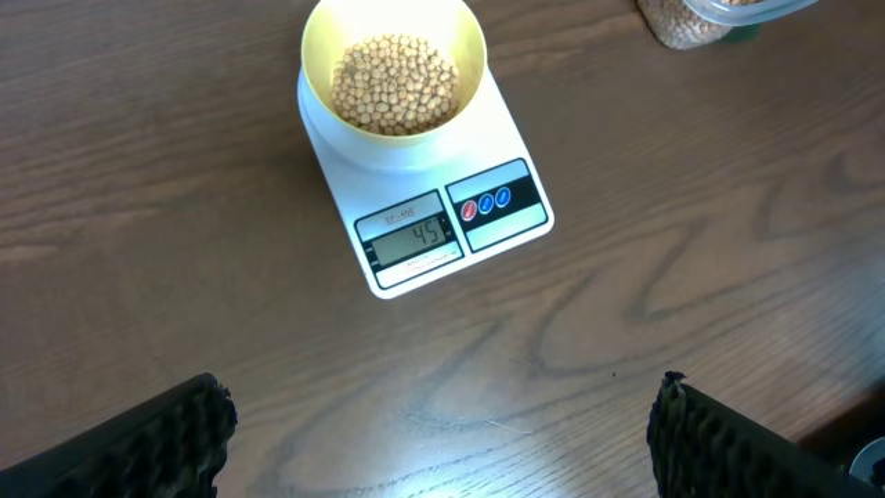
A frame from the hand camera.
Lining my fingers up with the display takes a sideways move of 1.7 centimetres left.
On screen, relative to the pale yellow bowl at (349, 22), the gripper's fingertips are lower.
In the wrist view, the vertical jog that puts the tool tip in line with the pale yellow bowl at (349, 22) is 7.7 centimetres up.
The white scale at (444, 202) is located 25.0 centimetres from the end effector's fingertips.
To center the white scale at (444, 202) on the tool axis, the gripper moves 0.1 centimetres left and 4.4 centimetres down.
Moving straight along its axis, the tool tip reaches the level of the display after 23.1 centimetres.
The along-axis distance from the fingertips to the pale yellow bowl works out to 27.9 centimetres.
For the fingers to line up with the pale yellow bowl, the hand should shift 6.8 centimetres left.
